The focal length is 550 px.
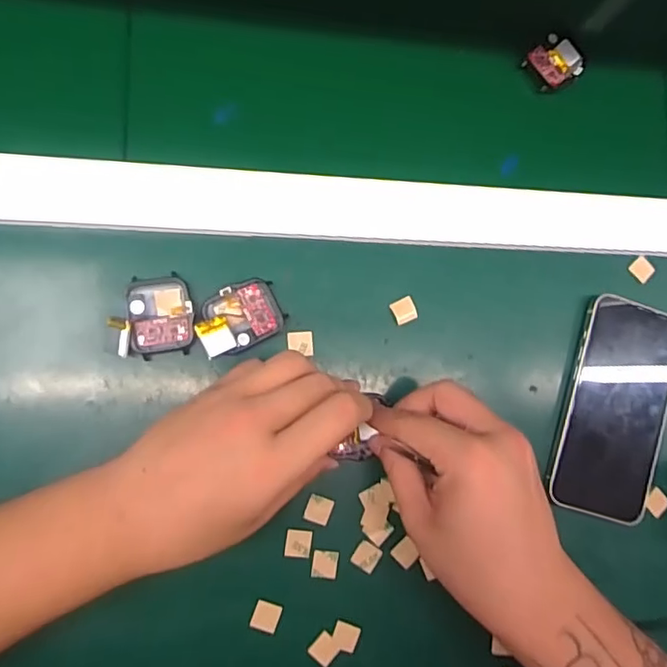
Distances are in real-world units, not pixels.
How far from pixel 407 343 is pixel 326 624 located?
181 mm

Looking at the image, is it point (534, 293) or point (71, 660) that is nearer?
point (71, 660)

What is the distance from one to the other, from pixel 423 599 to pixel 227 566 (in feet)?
0.41

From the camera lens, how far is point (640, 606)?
1.216 feet

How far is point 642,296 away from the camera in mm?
385

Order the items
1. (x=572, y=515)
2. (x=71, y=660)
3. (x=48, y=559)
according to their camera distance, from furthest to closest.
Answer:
1. (x=572, y=515)
2. (x=71, y=660)
3. (x=48, y=559)

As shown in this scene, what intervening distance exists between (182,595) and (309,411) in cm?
14.5

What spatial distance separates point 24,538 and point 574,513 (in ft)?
1.06

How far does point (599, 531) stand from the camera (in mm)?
366

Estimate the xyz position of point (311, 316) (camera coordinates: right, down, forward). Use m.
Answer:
(-0.014, -0.011, 0.346)

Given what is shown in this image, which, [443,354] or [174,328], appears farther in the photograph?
[443,354]

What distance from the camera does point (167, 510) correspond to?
0.26 meters

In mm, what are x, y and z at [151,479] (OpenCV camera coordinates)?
(-89, 71, 267)

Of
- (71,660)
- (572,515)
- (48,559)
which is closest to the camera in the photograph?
(48,559)

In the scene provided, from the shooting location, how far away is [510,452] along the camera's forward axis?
0.887 feet

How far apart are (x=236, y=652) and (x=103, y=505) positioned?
135 millimetres

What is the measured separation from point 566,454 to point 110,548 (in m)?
0.28

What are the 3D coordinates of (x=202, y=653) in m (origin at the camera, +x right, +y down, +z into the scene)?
(-0.077, 0.190, 0.324)

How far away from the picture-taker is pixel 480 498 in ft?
0.86

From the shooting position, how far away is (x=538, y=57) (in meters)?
0.39

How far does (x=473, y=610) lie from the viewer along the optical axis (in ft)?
0.90

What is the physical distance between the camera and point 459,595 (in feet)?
0.91

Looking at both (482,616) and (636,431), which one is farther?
(636,431)
